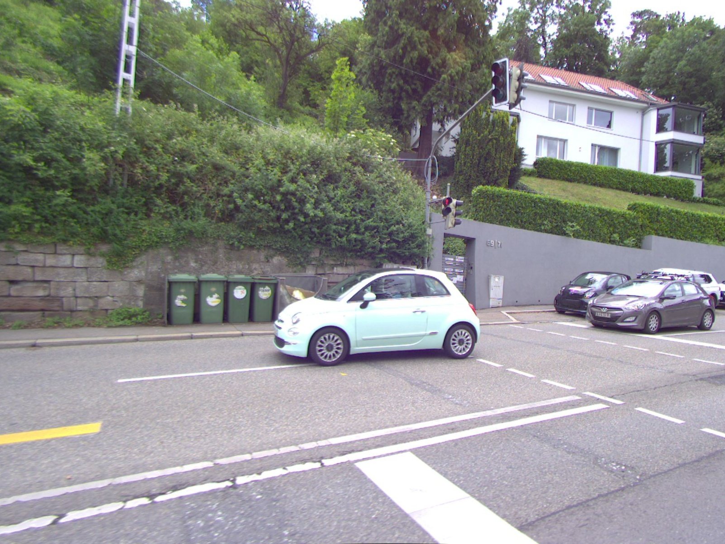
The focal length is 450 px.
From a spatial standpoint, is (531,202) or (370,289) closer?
(370,289)

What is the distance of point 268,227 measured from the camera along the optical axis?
1153 centimetres

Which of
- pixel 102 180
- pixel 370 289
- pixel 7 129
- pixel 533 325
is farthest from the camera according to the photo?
pixel 533 325

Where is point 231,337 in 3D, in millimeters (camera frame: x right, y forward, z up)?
(-2555, 8942, -1231)

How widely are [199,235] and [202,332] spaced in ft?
8.59

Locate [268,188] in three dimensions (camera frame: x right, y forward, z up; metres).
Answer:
(-2.36, 11.53, 2.02)

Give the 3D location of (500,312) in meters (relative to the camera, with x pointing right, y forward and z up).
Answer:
(4.42, 13.98, -1.24)

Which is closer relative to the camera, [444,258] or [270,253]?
[270,253]

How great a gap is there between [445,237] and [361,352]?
42.4 feet

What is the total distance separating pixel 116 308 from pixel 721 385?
1106 centimetres

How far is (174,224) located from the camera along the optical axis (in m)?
10.5

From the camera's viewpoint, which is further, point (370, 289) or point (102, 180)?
point (102, 180)

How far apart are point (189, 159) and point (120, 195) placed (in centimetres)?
186

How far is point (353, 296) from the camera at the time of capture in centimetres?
704

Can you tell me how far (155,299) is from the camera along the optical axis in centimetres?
1037

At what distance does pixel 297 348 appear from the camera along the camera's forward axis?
6.87 metres

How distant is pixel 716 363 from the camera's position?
7.20 meters

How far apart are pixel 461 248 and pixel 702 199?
27.4 meters

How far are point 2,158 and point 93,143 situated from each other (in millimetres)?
1554

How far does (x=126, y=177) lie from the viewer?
1092cm

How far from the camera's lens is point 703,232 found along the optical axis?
22.2m

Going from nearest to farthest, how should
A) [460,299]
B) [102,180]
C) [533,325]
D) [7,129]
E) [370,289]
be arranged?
[370,289], [460,299], [7,129], [102,180], [533,325]

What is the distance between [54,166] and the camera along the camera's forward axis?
9458 mm
